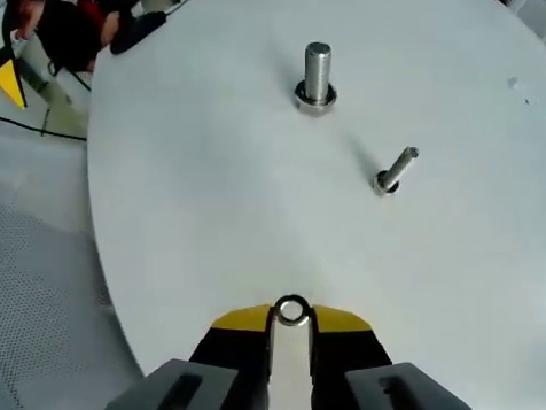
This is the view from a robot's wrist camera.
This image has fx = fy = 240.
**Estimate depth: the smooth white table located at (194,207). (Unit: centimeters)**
19.3 cm

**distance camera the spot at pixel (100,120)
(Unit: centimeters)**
24.6 cm

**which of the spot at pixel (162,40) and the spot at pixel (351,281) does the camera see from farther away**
the spot at pixel (162,40)

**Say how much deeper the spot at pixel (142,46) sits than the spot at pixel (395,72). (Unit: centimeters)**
7.2 cm

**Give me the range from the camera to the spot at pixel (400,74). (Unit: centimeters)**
21.1 cm

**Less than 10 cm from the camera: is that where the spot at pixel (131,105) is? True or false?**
false

